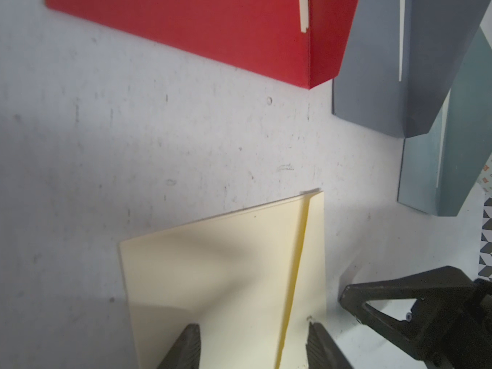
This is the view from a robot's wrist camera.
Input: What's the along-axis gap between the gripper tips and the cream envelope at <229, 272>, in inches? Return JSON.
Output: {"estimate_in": 0.8}
